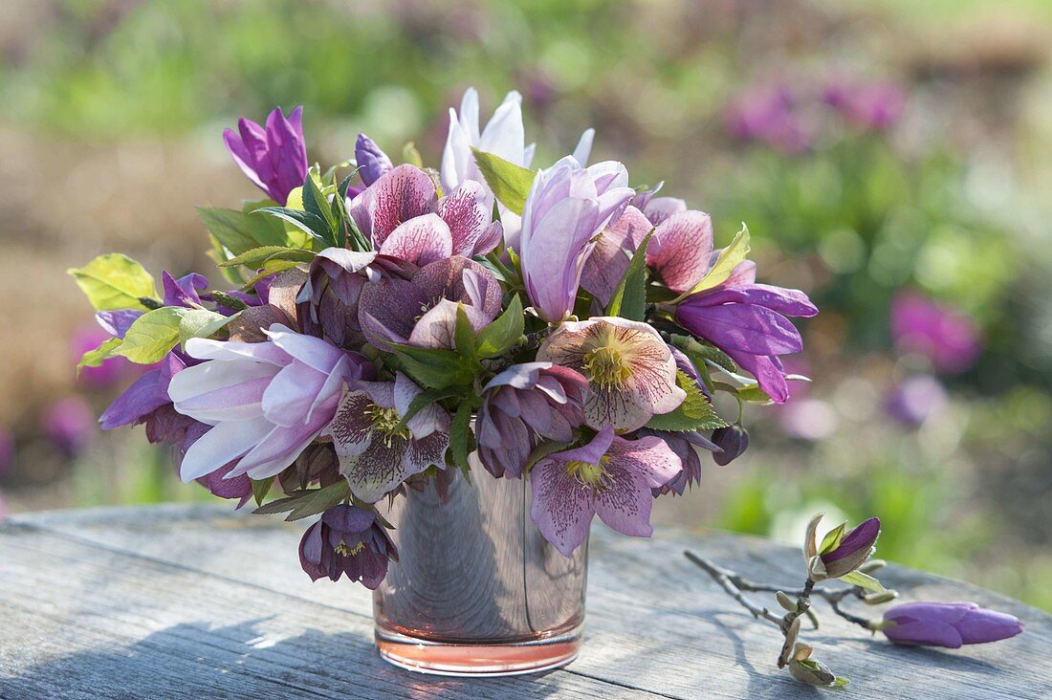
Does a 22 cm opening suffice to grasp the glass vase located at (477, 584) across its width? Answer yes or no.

yes

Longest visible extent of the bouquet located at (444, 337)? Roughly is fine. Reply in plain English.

The physical length of the bouquet located at (444, 337) comes to roughly 29 cm.

